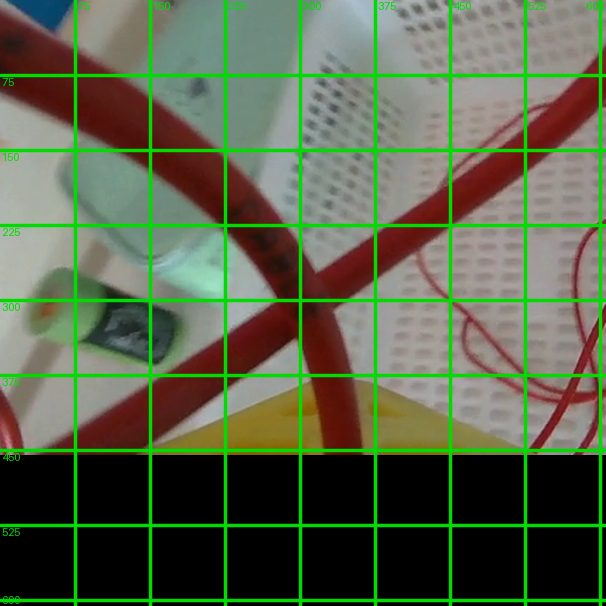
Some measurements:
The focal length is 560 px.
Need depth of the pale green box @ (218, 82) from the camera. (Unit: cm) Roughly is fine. 42 cm
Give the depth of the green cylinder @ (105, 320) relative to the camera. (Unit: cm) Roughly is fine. 39 cm
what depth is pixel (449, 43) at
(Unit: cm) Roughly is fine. 36 cm
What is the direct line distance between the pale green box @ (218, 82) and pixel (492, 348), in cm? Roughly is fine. 27 cm
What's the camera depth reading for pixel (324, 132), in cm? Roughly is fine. 34 cm
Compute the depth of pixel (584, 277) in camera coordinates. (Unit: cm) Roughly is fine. 29 cm
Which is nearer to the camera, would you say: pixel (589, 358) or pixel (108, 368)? pixel (589, 358)
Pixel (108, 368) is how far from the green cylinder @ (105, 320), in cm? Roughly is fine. 12 cm
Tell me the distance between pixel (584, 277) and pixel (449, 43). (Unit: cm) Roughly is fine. 18 cm
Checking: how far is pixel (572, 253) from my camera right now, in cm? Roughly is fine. 30 cm
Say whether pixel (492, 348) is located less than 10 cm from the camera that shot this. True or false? false
